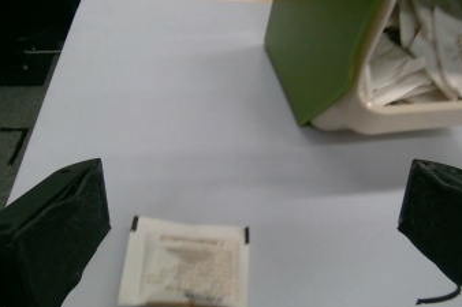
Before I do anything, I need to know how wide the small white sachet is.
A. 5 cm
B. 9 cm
A
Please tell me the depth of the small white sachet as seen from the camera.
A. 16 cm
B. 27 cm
A
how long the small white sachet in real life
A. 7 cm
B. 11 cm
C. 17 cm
A
